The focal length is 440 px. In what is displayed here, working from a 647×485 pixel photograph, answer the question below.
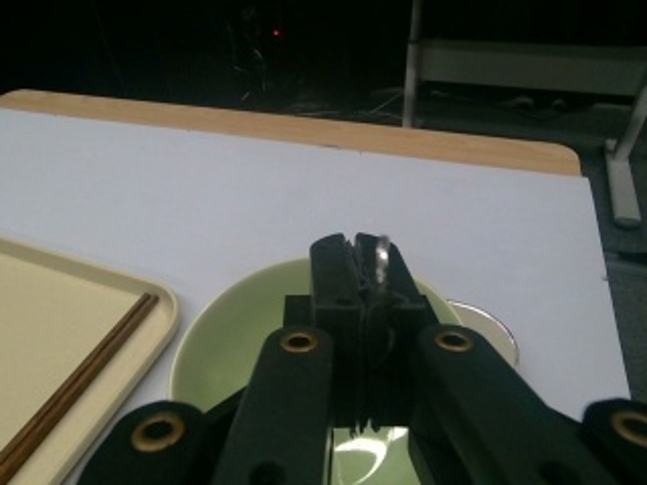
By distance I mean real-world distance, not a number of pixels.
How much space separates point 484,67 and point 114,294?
1596 millimetres

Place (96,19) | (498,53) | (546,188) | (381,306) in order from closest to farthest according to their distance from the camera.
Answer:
(381,306), (546,188), (96,19), (498,53)

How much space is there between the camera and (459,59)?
1564 mm

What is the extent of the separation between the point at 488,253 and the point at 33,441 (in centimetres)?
29.6

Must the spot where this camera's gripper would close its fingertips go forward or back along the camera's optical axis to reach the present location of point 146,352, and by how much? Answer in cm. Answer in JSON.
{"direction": "forward", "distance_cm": 14.5}

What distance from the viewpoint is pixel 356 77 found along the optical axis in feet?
6.17

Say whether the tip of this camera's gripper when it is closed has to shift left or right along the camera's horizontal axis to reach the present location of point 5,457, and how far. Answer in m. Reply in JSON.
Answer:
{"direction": "left", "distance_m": 0.160}

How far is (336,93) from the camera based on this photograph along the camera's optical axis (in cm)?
189.1

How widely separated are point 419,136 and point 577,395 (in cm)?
32.7

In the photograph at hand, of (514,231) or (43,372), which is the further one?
(514,231)

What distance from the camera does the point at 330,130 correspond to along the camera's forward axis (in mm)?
509

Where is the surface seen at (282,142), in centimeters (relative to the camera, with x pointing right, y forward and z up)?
(-4.3, 45.3, 10.4)

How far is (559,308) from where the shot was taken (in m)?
0.28

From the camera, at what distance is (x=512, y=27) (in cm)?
152.2

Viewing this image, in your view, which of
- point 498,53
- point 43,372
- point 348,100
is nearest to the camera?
point 43,372

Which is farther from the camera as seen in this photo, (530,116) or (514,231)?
(530,116)

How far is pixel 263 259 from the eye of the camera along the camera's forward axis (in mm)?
319

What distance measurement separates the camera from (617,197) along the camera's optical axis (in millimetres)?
1392

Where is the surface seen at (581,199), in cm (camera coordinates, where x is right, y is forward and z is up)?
(20.9, 35.9, 3.5)

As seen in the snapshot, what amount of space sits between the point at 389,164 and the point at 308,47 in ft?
5.19

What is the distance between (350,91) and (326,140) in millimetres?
1509

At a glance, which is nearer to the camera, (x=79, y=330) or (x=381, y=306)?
(x=381, y=306)

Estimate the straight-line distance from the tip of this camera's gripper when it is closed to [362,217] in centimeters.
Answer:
24.5

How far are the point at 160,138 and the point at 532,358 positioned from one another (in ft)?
1.35

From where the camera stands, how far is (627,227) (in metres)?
1.33

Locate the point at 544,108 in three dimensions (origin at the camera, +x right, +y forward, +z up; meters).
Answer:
(0.958, 1.918, 0.583)

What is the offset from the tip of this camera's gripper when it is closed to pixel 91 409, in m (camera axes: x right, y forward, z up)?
(-0.130, 0.119, -0.081)
